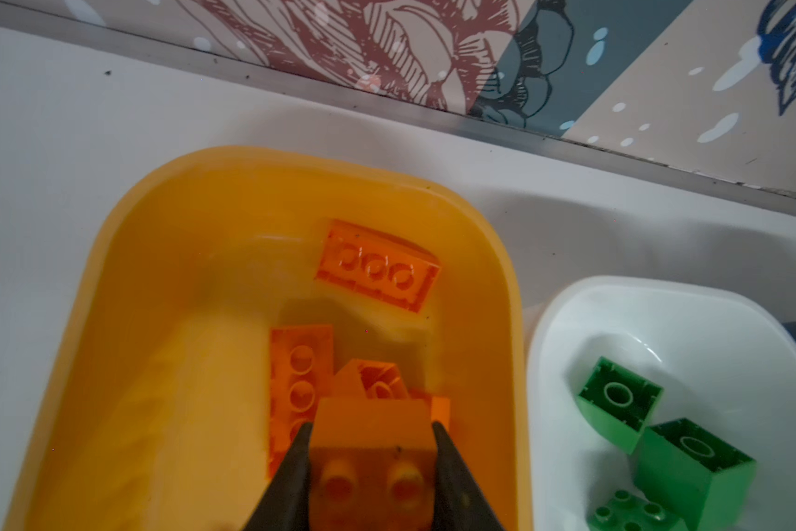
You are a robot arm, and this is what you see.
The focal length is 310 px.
### From the camera's view, the space between the green brick @ (617, 400) and the orange brick @ (373, 262) lies on which side of the green brick @ (617, 400), left or right?
left

### In standard pixel coordinates, does the orange brick @ (373, 262) have a smaller x-coordinate than the green brick @ (617, 400)?
yes

### If a horizontal line sweeps down the photo from its top edge, which would it touch first, the orange brick @ (373, 262) or the green brick @ (617, 400)?
the orange brick

### In OpenGL-style texture coordinates with v = 0 at the bottom of the image, which has the greater v, the green brick @ (617, 400) or the orange brick @ (373, 262)?
the orange brick

